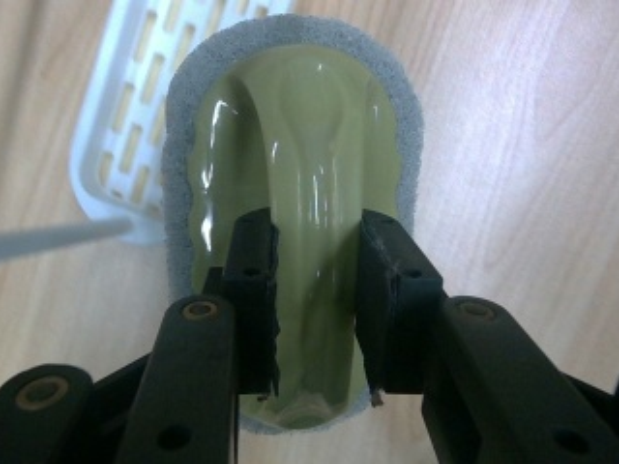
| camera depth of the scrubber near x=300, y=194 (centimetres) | 9.6 |
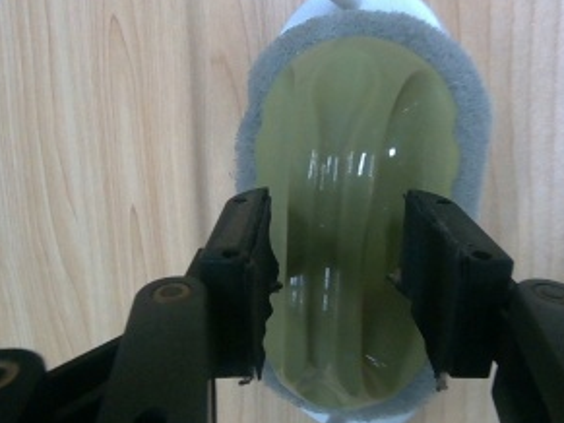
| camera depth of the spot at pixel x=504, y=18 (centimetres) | 14.3 |
